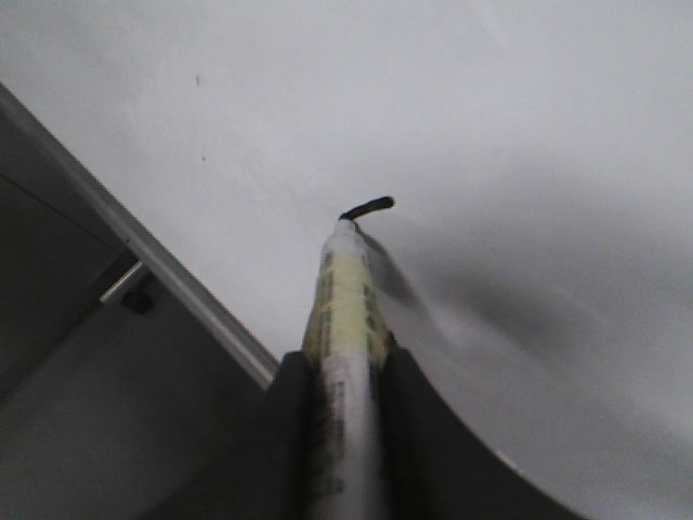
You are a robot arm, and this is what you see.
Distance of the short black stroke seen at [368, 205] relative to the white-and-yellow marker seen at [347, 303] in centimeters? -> The distance separating the white-and-yellow marker seen at [347, 303] and the short black stroke seen at [368, 205] is roughly 5.3 cm.
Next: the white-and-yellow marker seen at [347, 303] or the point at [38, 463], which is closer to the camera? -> Looking at the white-and-yellow marker seen at [347, 303] and the point at [38, 463], the camera sits closer to the white-and-yellow marker seen at [347, 303].
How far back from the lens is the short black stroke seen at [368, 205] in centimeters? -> The distance from the camera to the short black stroke seen at [368, 205] is 16.9 cm.
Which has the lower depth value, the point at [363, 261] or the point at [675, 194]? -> Of the point at [363, 261] and the point at [675, 194], the camera is closer to the point at [675, 194].
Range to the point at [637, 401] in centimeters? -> The estimated depth of the point at [637, 401] from the camera is 13.1 cm.
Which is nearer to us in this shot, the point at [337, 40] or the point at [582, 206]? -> Comparing the point at [337, 40] and the point at [582, 206], the smaller distance from the camera belongs to the point at [582, 206].
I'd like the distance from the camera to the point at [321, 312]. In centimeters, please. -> The estimated depth of the point at [321, 312] from the camera is 12.4 cm.
